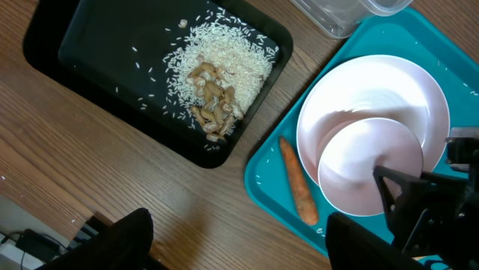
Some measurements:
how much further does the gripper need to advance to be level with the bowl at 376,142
Moving straight along its axis, the tool tip reaches the level of the bowl at 376,142 after 20.2 cm.
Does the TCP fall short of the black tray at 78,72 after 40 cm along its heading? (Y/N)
N
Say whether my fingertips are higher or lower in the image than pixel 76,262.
In the image, the fingertips appear higher than pixel 76,262.
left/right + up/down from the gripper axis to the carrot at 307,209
The alignment correction needed for the carrot at 307,209 in the gripper frame is 8.7 cm right and 15.2 cm down.
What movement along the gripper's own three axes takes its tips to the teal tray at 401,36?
Your fingertips get to the teal tray at 401,36 if you move the hand 19.9 cm right, 5.1 cm up and 25.1 cm forward.
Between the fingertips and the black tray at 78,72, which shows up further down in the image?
In the image, the fingertips appear further down.
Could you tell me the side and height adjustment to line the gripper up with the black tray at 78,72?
Aligning the claw with the black tray at 78,72 in the tool frame takes 21.2 cm left and 0.8 cm up.
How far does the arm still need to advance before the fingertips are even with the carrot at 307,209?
The remaining forward travel before the fingers are even with the carrot is 16.9 cm.
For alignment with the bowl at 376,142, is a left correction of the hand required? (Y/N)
N
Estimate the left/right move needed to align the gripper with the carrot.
Measured left/right from the fingertips, the carrot sits 8.7 cm right.
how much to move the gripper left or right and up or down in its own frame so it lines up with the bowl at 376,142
The sideways and vertical offset from the gripper's axis to the bowl at 376,142 is 17.3 cm right and 7.0 cm down.
